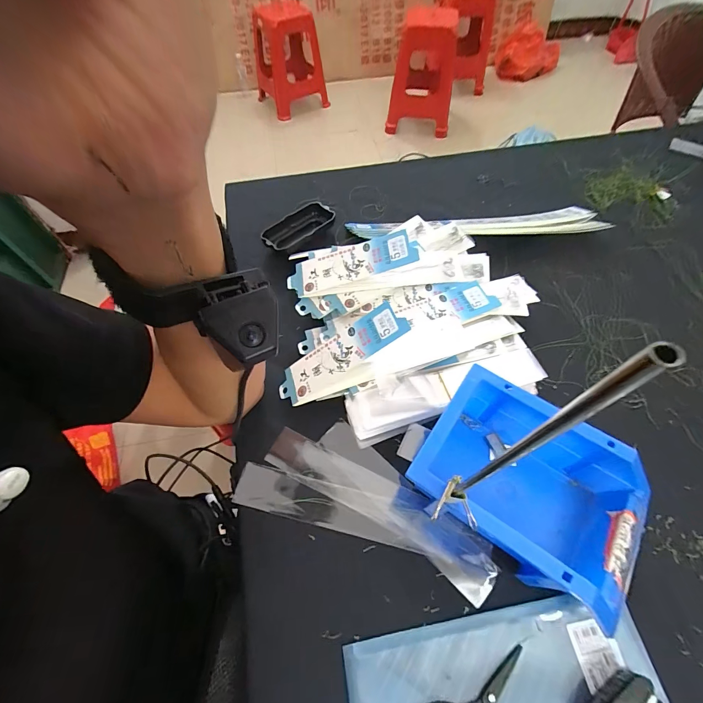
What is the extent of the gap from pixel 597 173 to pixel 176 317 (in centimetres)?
74.5

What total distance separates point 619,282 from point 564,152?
32.9 centimetres

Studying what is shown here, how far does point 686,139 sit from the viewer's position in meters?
0.730

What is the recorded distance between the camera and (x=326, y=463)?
0.357 metres

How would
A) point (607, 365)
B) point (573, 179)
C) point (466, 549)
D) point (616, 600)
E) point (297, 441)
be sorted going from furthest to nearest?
point (573, 179) → point (607, 365) → point (297, 441) → point (466, 549) → point (616, 600)

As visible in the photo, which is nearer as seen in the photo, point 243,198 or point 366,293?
point 366,293

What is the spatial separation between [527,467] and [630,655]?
6.03 inches

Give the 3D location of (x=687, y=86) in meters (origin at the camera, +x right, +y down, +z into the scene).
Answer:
(1.168, -0.919, 1.200)

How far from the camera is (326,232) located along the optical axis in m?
0.546

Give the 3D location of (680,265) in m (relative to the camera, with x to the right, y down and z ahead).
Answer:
(0.470, -0.123, 0.495)

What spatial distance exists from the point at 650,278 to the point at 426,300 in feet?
1.064

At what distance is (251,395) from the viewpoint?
0.341m

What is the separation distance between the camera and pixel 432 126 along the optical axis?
230.5cm

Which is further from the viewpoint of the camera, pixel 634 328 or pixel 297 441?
pixel 634 328

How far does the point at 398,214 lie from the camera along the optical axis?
23.24 inches

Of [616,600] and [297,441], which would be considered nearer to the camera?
[616,600]

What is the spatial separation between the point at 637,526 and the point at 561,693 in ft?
0.468

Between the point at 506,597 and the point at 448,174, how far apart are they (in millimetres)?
627

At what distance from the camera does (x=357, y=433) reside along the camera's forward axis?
1.208 ft

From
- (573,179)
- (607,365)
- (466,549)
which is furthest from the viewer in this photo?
(573,179)

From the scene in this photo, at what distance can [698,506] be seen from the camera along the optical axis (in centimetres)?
33.9

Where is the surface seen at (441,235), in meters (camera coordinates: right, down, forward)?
(0.124, -0.160, 0.480)

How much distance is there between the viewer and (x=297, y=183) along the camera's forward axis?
664 millimetres
